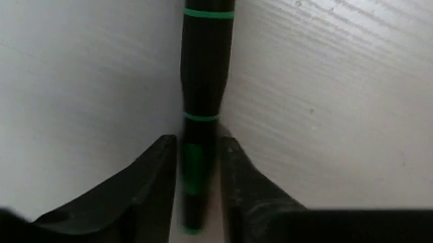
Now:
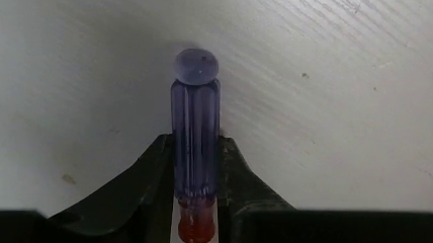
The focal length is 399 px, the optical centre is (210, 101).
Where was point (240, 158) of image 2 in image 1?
on the gripper
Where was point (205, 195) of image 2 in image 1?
moved
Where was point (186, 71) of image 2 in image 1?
moved
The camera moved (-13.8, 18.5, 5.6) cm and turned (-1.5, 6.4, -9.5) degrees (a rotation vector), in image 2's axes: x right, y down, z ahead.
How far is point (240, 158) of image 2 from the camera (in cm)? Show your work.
Same point in image 1: it moves with the camera, so can't triangulate
Depth ≈ 11.8 cm
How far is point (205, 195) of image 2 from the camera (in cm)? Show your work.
Same point in image 1: it moved, so can't triangulate
Depth ≈ 14.7 cm
